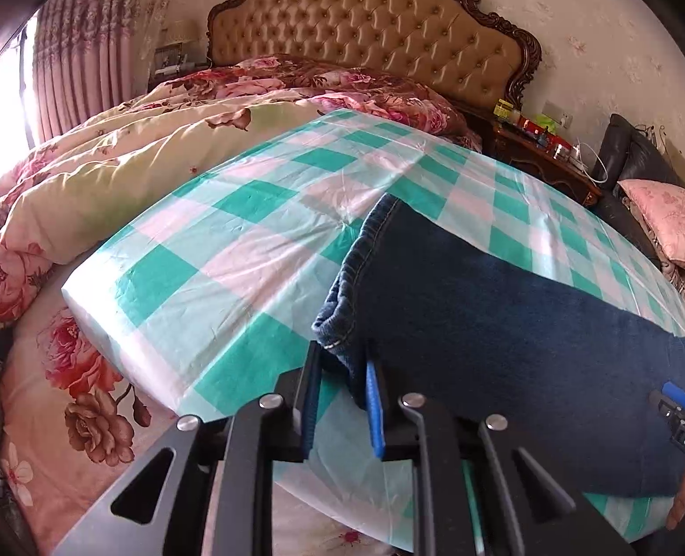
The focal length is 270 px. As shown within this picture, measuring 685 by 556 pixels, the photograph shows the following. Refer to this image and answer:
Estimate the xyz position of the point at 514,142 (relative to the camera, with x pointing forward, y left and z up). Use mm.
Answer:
(811, -667, 531)

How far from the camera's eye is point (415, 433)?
6.7 cm

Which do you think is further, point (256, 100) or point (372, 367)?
point (256, 100)

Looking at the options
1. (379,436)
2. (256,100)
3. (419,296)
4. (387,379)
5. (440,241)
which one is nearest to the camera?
(379,436)

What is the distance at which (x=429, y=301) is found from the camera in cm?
16.2

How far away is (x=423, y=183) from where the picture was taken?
296mm

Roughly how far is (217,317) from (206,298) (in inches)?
0.68

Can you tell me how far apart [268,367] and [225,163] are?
0.26m

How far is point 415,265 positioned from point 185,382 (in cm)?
15.4

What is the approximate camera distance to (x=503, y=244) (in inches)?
9.65

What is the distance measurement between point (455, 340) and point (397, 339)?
0.121ft

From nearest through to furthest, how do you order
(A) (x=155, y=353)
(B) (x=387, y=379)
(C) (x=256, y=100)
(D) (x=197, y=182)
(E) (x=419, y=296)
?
1. (B) (x=387, y=379)
2. (A) (x=155, y=353)
3. (E) (x=419, y=296)
4. (D) (x=197, y=182)
5. (C) (x=256, y=100)

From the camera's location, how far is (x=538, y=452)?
0.155ft

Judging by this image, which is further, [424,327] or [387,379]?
[424,327]

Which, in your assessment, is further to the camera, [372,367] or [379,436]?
[372,367]

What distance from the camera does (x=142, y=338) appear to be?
12.7 centimetres

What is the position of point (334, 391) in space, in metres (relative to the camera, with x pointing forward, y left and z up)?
(0.124, 0.004, -0.055)

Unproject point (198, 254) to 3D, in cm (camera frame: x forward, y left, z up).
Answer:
(17.5, 10.2, 1.7)

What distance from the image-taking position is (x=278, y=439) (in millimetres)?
66

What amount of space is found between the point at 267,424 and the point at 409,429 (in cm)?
4.1

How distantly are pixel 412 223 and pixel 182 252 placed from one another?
0.566 feet

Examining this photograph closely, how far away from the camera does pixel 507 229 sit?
0.882 ft

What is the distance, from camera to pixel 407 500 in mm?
94
